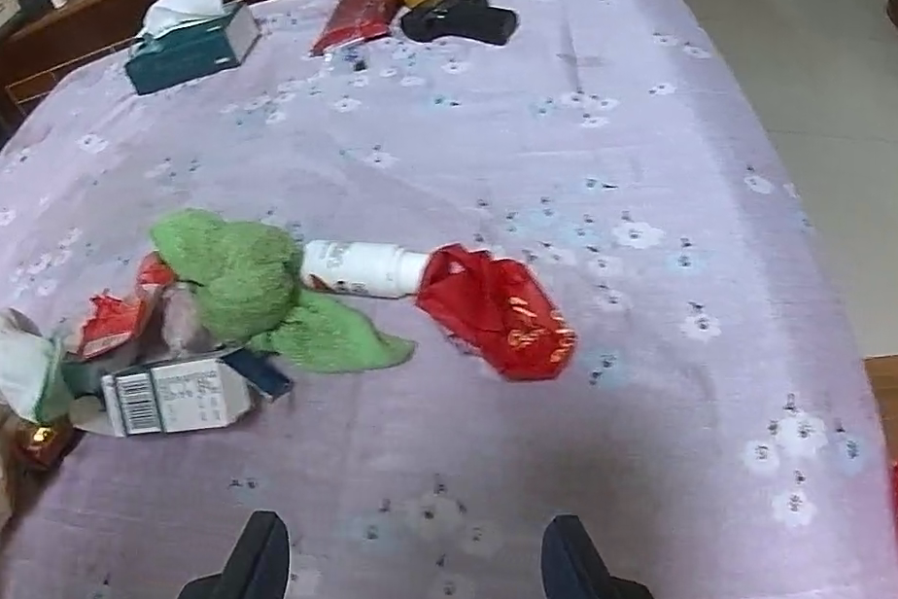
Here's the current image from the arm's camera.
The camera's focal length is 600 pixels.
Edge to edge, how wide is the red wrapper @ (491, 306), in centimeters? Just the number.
4.9
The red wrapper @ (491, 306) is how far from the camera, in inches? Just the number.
11.3
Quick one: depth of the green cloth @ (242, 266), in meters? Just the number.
0.303
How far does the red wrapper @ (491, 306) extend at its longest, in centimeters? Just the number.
8.4
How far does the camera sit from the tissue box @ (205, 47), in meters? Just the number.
0.564
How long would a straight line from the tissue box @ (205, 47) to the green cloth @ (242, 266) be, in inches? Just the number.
16.7
